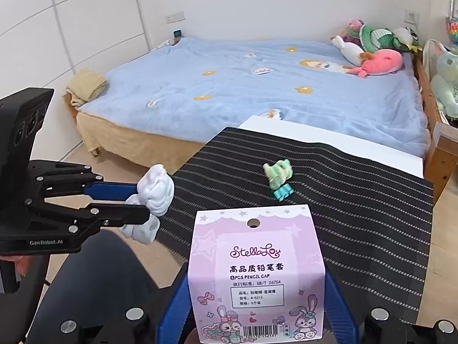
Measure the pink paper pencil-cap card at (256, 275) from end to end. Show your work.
Physical size ≈ 6.3 cm
Edges: (188, 280), (325, 272)
Apparent size = sqrt((325 - 188)^2 + (280 - 272)^2) = 137 px
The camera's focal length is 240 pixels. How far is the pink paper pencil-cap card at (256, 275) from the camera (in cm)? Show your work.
Distance from the camera = focal length * physical size / apparent size = 240 * 6.3 / 137 = 11.0 cm
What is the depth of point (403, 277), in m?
0.24
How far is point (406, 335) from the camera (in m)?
0.06
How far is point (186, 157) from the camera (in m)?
0.82
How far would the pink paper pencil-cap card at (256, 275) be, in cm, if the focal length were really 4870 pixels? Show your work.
Distance from the camera = focal length * physical size / apparent size = 4870 * 6.3 / 137 = 223.9 cm
